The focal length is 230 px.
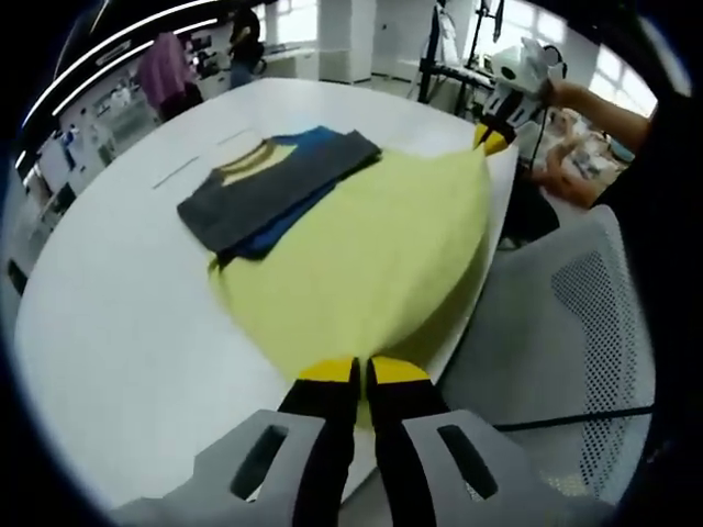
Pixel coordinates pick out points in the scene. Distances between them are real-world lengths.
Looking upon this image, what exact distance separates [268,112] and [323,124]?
0.678ft

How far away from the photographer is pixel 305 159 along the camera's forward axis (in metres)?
0.35

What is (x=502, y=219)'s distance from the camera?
1.024 ft

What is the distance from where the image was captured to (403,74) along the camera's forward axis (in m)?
3.62

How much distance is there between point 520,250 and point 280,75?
302.5 cm

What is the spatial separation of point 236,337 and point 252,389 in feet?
0.17

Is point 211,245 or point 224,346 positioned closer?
point 224,346

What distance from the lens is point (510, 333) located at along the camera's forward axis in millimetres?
178

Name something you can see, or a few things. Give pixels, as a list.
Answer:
- white counter (121, 329)
- yellow garment (368, 258)

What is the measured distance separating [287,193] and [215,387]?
0.817 ft

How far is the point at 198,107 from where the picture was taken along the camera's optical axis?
635 millimetres

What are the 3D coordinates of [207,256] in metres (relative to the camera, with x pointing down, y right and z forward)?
(-0.002, -0.187, 0.239)

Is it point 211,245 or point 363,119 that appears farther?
point 363,119

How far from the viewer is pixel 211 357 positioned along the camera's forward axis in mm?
174

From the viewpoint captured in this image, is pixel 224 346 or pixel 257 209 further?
pixel 257 209

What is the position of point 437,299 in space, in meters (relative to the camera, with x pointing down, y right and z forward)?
(0.029, 0.054, 0.157)

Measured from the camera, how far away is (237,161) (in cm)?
35.0

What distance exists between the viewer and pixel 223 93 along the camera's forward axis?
2.357 feet
